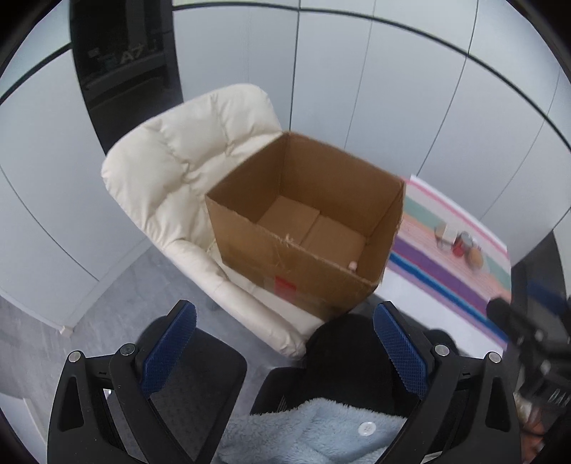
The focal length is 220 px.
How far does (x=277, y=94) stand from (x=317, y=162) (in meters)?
0.902

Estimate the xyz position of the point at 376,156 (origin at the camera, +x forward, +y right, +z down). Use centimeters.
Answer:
(111.9, 52.9, -49.1)

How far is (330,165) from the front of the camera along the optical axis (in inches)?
18.67

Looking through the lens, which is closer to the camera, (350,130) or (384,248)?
(384,248)

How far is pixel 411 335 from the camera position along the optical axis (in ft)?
0.247

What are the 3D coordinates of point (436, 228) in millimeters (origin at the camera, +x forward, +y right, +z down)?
(555, 467, -42)

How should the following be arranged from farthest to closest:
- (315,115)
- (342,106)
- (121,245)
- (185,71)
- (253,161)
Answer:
(315,115), (342,106), (121,245), (185,71), (253,161)

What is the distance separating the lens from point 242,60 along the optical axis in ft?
2.439

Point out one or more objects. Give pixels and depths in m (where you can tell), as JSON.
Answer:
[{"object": "cream padded chair", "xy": [171, 171], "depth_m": 0.421}, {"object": "striped cloth", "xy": [439, 275], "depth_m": 0.472}, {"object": "open cardboard box", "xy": [303, 228], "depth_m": 0.565}, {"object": "light blue fleece garment", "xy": [314, 428]}]

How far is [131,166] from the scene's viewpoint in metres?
0.334

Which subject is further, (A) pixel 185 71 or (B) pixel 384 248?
(A) pixel 185 71

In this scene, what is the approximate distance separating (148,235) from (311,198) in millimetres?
410

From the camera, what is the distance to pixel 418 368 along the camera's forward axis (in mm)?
61

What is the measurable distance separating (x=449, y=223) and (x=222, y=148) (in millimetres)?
744

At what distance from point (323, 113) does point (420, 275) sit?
1093mm

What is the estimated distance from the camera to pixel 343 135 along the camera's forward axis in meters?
1.160

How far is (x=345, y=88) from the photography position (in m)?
0.938

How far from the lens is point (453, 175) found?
852 mm
